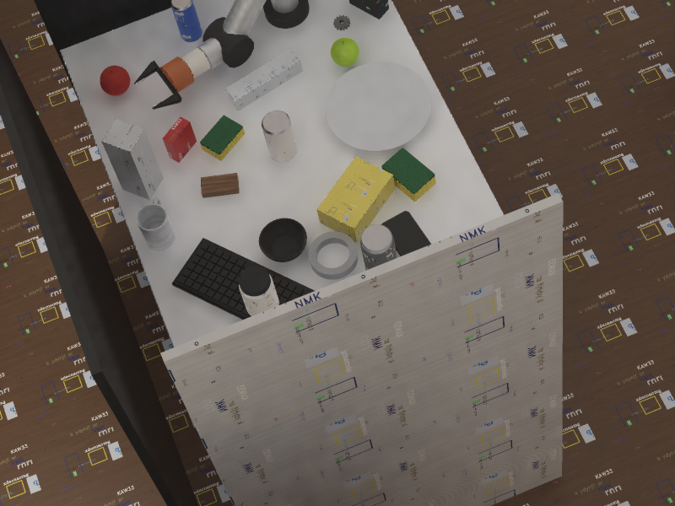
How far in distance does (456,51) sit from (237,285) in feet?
5.434

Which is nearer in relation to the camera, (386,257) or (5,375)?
(386,257)

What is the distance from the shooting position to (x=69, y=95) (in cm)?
517.6

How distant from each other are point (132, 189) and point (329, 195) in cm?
46.4

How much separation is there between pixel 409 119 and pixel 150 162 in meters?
0.601

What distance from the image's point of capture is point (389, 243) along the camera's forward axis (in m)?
3.560

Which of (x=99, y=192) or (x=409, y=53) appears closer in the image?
(x=409, y=53)

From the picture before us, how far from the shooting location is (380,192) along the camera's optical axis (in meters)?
3.717

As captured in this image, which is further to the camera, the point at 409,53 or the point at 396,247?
the point at 409,53

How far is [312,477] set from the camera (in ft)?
12.458

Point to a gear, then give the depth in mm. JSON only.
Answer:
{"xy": [342, 20], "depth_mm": 4023}

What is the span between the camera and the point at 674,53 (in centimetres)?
499.5

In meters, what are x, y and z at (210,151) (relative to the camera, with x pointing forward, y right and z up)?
(3.871, -0.292, 0.234)

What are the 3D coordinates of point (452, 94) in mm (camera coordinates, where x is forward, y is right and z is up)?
(5016, 343, 474)

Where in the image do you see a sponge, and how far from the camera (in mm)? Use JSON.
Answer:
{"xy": [409, 174], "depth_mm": 3756}

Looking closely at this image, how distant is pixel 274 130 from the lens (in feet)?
12.324

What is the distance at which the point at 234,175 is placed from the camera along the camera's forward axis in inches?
150.75

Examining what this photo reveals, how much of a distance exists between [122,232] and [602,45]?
153.3 centimetres

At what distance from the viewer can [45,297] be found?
4840 millimetres
